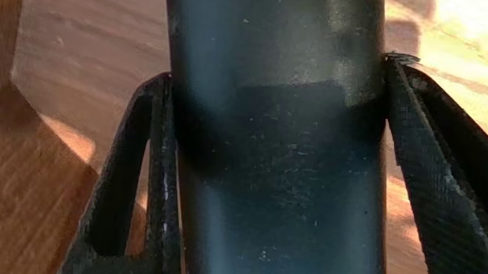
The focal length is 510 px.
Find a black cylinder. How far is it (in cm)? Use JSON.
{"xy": [276, 24], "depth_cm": 9.4}
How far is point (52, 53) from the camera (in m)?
0.200
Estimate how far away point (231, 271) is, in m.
0.104
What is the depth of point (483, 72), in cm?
16.5
